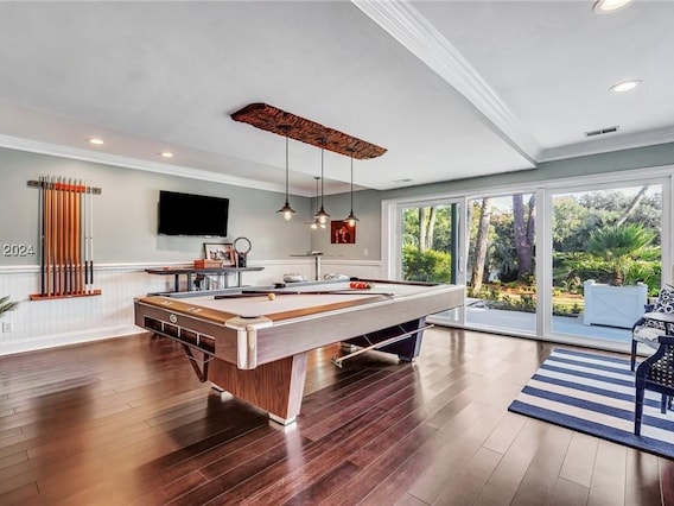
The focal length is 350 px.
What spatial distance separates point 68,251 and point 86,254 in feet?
0.67

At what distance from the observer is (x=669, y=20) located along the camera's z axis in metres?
2.03

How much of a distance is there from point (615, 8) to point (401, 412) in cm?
276

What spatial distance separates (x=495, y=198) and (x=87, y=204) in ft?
18.9

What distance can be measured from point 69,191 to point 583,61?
5.36 meters

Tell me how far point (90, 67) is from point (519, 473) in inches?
137

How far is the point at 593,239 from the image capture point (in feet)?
14.8

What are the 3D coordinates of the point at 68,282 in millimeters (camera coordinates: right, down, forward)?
(-3356, 362, 4182)

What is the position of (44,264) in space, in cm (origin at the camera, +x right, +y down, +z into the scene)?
(-352, 13, 401)

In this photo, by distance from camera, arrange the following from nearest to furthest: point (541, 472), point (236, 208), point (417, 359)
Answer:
point (541, 472) → point (417, 359) → point (236, 208)

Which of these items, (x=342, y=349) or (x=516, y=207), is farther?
(x=516, y=207)

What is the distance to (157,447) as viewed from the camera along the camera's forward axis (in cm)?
209

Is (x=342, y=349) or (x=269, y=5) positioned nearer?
(x=269, y=5)

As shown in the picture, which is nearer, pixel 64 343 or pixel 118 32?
pixel 118 32

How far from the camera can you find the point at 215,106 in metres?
2.73

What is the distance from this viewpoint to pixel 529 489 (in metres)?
1.82

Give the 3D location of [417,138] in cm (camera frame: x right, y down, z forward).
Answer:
(80, -116, 355)

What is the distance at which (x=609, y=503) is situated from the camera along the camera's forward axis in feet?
5.73

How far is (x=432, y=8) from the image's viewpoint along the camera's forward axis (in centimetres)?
183

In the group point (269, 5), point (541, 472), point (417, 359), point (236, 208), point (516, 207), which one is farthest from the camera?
point (236, 208)

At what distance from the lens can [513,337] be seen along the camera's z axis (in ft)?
16.2

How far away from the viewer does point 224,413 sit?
8.37ft

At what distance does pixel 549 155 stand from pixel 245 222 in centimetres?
475
